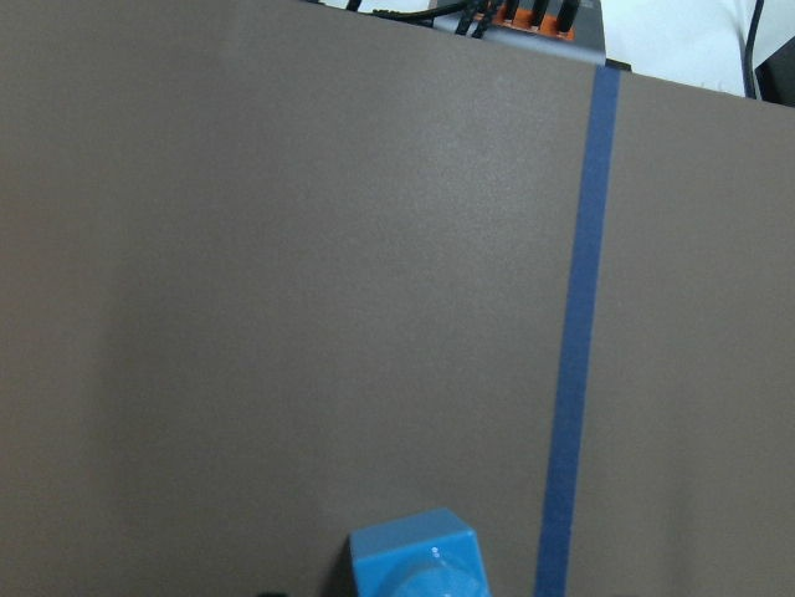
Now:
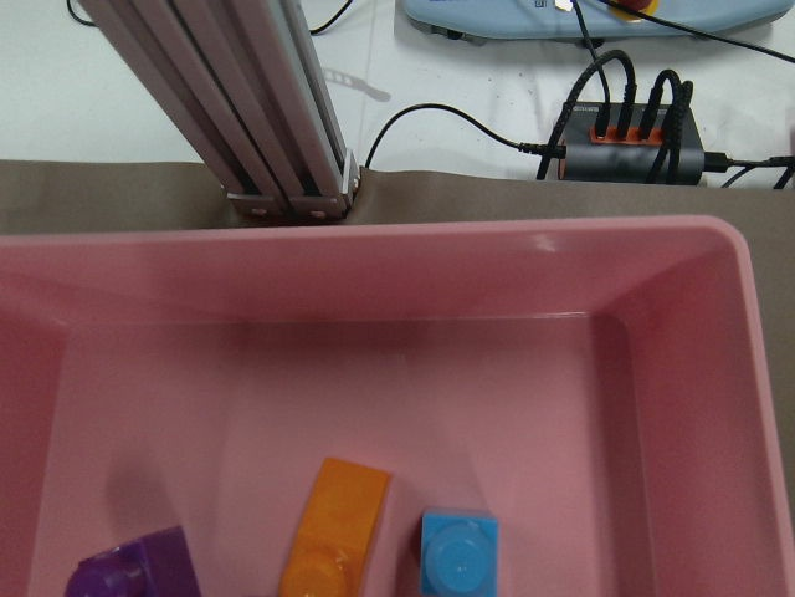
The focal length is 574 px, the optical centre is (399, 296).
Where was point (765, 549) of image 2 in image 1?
out of view
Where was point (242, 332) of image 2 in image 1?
out of view
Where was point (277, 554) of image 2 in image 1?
out of view
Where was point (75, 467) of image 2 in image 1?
out of view
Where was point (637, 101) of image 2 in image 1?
out of view
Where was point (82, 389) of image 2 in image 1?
out of view
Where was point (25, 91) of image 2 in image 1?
out of view
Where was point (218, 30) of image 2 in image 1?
out of view
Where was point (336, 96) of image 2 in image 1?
out of view
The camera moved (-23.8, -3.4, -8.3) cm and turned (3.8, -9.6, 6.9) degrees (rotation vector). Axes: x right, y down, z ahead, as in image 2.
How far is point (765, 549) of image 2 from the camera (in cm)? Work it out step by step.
In image 1: out of view, so can't triangulate
Depth ≈ 18.0 cm
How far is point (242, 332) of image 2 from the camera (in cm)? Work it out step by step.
In image 1: out of view, so can't triangulate
Depth ≈ 30.9 cm
